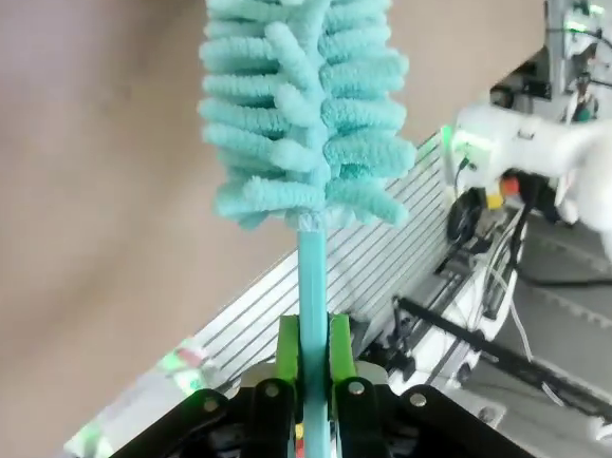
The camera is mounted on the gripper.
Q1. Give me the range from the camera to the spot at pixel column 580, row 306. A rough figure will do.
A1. 2518 millimetres

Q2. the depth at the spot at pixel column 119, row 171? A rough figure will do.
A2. 218 millimetres

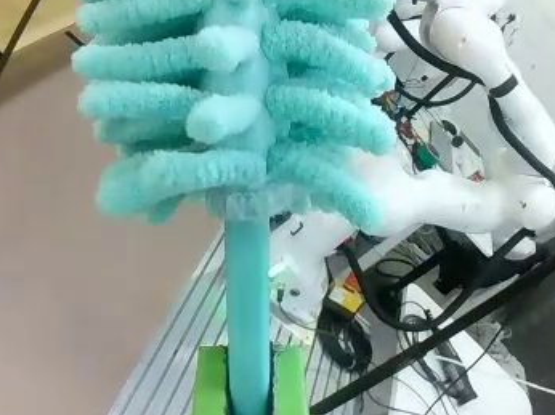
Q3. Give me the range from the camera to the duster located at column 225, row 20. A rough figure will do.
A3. 103 millimetres

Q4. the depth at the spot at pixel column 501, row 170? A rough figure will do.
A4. 1145 millimetres

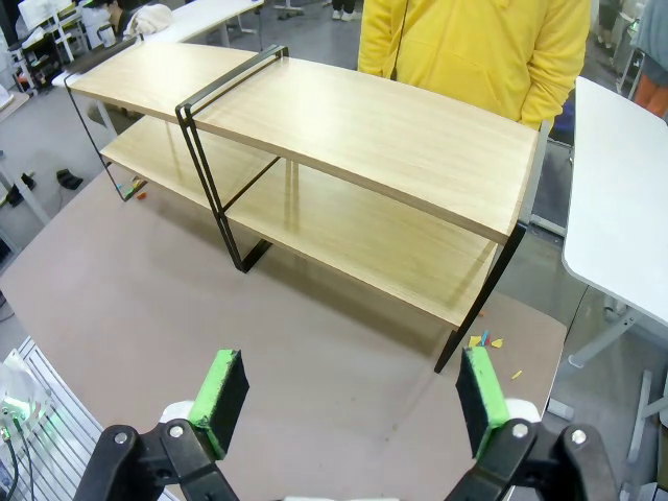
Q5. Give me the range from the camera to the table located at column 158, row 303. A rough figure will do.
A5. 651 millimetres

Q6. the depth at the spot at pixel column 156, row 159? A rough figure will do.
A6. 652 millimetres

